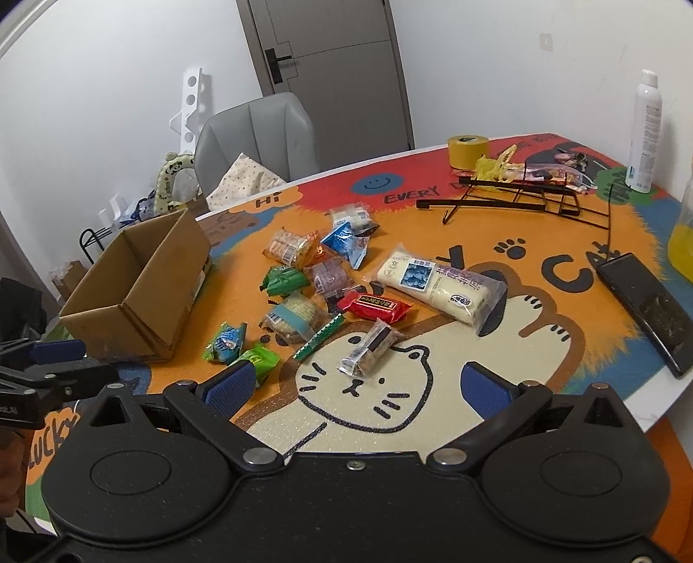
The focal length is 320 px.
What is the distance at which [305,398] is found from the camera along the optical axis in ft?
0.894

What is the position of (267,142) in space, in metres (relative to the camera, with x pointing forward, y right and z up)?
(1.081, -0.328, 0.529)

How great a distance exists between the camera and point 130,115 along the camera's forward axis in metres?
1.475

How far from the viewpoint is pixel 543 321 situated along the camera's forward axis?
27.8cm

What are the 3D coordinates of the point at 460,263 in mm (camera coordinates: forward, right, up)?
(365, 122, 27)

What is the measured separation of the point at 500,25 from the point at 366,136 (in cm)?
134.6

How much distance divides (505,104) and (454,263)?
0.902 meters

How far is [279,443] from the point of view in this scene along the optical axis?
24.3 cm

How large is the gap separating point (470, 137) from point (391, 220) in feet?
0.894

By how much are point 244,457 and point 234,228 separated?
0.560 metres

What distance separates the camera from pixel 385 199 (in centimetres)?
51.5

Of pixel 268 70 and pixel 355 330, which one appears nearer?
pixel 355 330

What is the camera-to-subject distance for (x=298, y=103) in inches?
39.70

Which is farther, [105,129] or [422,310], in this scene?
[105,129]

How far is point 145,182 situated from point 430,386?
7.448 ft

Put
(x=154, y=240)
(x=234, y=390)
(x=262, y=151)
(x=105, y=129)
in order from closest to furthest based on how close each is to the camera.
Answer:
(x=234, y=390) → (x=154, y=240) → (x=262, y=151) → (x=105, y=129)

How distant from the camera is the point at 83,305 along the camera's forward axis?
334 mm

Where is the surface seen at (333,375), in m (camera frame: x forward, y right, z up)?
(0.286, -0.020, -0.081)

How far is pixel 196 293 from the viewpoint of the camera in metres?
0.412

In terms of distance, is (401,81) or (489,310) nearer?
(489,310)

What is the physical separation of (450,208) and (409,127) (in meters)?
1.816

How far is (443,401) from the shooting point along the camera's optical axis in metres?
0.245

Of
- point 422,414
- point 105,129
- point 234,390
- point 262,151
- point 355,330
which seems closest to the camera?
point 234,390
